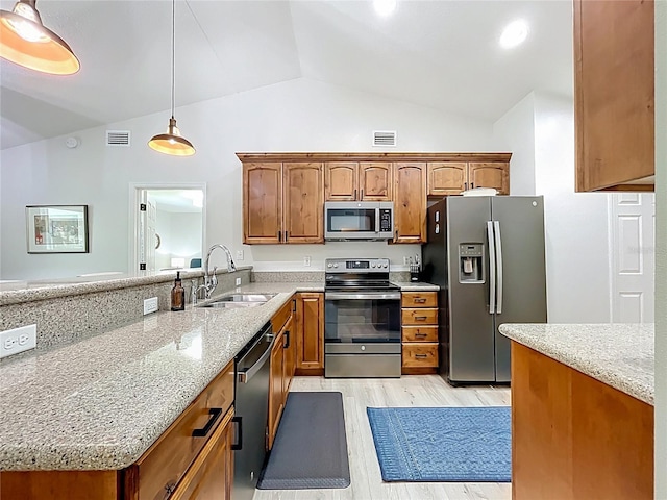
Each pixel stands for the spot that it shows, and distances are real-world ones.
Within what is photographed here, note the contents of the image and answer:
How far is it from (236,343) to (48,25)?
10.1 ft

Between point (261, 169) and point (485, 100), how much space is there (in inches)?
100.0

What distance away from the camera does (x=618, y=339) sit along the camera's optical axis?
45.8 inches

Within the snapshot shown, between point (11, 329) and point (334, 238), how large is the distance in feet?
9.29

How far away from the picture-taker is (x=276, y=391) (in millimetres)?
2115

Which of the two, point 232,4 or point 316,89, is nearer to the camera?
point 232,4

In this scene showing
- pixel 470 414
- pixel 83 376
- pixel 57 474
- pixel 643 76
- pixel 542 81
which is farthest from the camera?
pixel 542 81

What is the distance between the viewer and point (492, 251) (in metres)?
3.02

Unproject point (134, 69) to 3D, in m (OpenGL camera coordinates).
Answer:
(-1.90, 1.73, -3.18)

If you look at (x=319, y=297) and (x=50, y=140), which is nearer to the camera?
(x=319, y=297)

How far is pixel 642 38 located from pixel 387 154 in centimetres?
300

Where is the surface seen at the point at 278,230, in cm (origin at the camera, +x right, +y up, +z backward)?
(-60, 21, -366)

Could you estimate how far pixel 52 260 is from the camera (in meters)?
4.05

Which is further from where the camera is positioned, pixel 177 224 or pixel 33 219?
pixel 177 224

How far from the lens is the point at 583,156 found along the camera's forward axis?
883 mm

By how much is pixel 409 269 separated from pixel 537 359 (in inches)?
108

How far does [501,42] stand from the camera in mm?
2770

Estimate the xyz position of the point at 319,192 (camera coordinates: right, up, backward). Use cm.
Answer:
(-15, 63, -364)

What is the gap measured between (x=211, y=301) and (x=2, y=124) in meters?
3.50

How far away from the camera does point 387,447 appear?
2098mm

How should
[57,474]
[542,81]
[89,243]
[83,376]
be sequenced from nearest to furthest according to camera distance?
1. [57,474]
2. [83,376]
3. [542,81]
4. [89,243]

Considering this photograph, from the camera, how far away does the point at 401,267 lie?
397 cm

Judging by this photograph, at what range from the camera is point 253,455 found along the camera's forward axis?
59.2 inches
